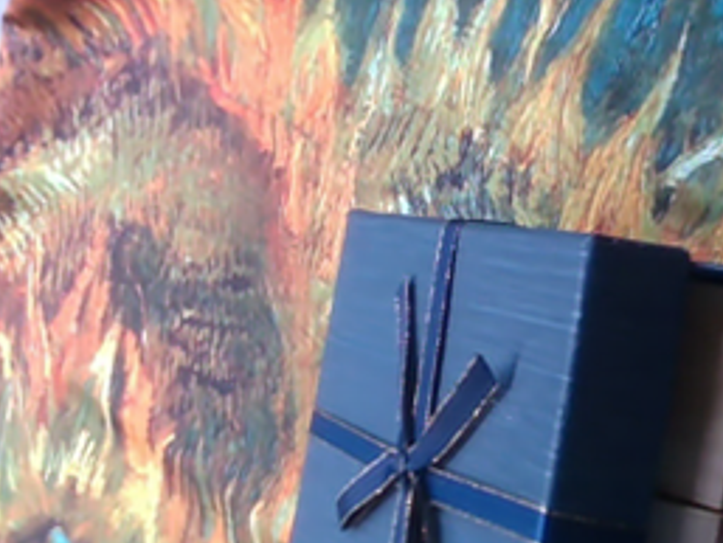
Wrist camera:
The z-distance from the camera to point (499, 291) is 34.9 cm.
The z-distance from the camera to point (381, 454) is 39.0 cm.
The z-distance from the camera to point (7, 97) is 72.8 cm.
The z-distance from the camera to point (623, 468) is 32.2 cm.
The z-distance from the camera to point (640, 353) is 32.0 cm.
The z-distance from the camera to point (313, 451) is 43.4 cm.
